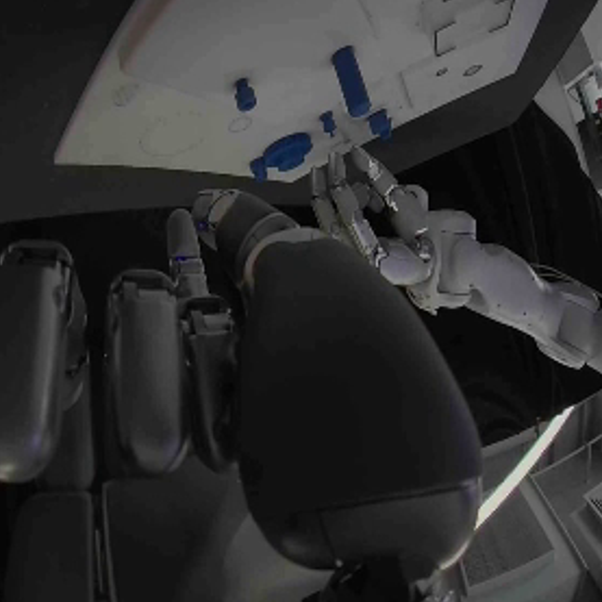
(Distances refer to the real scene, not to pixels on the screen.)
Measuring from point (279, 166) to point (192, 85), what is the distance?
0.654ft

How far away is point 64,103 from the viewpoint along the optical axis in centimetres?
12.2

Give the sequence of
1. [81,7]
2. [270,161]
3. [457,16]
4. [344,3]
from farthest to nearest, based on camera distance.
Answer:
[270,161] > [457,16] > [344,3] > [81,7]

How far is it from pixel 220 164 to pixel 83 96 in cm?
19.0

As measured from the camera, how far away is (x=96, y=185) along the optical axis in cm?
23.0

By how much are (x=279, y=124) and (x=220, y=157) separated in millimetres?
72

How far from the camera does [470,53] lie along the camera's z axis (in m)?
0.22

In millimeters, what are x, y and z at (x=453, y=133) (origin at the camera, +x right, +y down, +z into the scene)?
(335, -275, 547)

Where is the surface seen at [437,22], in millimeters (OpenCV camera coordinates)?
(102, -149, 156)

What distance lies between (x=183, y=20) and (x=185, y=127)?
4.66 inches

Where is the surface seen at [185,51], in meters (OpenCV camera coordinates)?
(-0.054, -0.099, 0.115)

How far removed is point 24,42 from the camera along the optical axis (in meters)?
0.07

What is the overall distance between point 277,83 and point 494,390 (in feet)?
4.94

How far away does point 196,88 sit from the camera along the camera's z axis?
146mm

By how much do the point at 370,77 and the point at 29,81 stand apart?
264 mm

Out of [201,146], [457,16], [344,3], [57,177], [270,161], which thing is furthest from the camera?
[270,161]

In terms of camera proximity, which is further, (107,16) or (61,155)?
(61,155)

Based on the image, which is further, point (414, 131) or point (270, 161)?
point (414, 131)

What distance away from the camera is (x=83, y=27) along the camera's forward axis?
8.8cm

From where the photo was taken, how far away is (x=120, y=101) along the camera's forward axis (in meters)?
0.14

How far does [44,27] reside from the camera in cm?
7.4

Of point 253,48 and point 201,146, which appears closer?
point 253,48

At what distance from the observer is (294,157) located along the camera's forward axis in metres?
0.33
